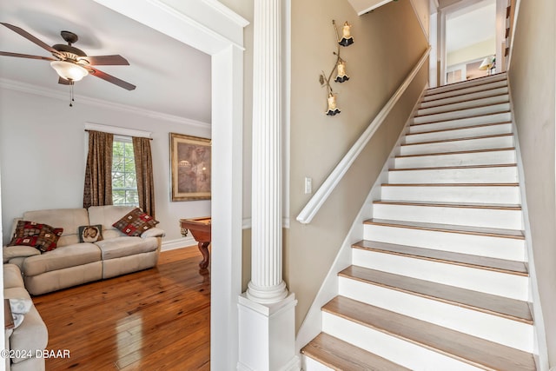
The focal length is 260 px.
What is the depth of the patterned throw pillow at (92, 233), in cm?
362.9
